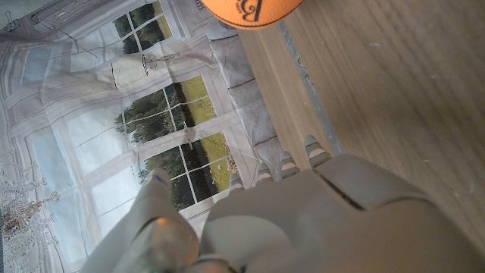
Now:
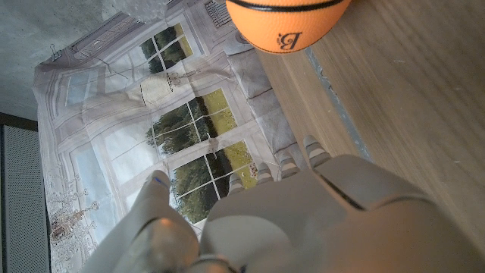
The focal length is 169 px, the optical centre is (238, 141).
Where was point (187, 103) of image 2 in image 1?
[163, 89]
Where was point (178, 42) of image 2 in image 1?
[156, 22]
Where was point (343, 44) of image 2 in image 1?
[320, 26]
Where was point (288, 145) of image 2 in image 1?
[268, 138]
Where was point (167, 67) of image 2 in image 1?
[143, 48]
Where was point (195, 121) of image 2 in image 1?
[171, 109]
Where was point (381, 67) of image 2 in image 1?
[356, 52]
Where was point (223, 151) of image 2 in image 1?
[199, 142]
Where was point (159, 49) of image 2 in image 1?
[135, 28]
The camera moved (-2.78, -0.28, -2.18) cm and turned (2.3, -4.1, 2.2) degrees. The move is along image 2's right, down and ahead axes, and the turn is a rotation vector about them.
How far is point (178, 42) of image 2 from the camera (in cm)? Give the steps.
Same point in image 1: (156, 22)
Lens distortion: small, but non-square pixels can throw off triangulation
Estimated depth ≈ 65.9 cm
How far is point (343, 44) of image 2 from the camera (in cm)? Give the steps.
Same point in image 1: (320, 26)
Lens distortion: small, but non-square pixels can throw off triangulation
Estimated depth ≈ 18.9 cm
